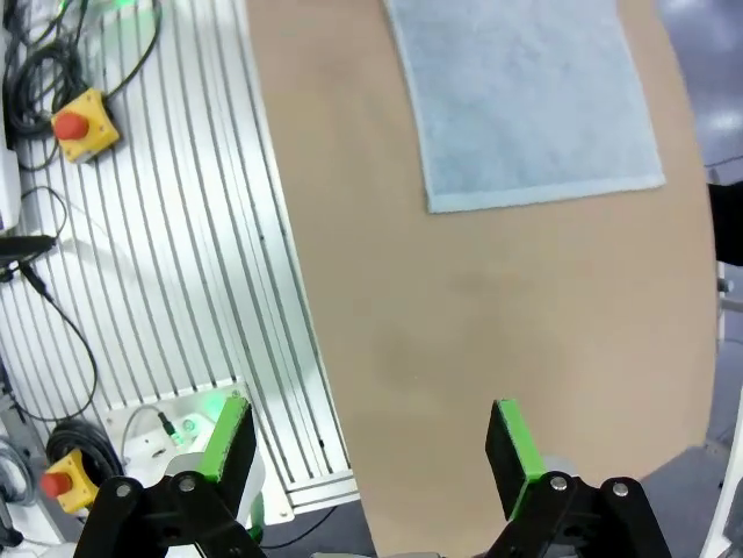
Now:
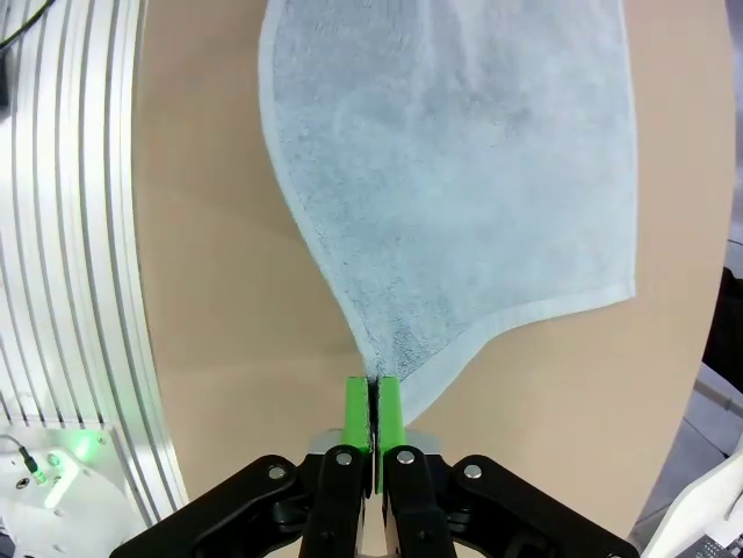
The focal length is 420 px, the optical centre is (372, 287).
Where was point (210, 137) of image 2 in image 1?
[319, 110]
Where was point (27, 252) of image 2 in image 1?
[159, 245]
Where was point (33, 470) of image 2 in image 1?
[170, 433]
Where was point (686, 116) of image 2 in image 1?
[627, 42]
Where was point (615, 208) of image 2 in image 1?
[590, 113]
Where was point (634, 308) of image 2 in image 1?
[632, 185]
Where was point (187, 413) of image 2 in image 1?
[327, 303]
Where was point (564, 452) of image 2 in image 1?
[617, 313]
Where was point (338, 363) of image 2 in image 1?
[429, 244]
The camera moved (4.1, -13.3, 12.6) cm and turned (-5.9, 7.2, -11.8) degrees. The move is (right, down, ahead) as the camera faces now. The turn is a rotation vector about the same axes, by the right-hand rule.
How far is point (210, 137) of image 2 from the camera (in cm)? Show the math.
In image 1: (319, 110)
Lens distortion: too large to triangulate
Estimated depth ≈ 23.5 cm
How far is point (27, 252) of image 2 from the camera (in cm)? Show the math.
In image 1: (159, 245)
Lens distortion: too large to triangulate
Estimated depth ≈ 33.6 cm
